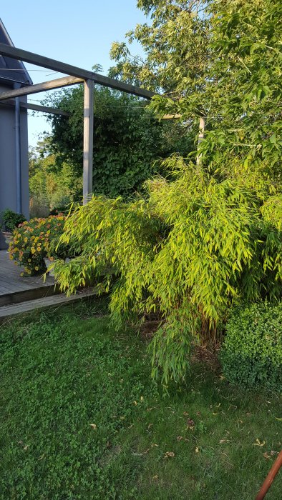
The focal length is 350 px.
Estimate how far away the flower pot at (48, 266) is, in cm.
468.4
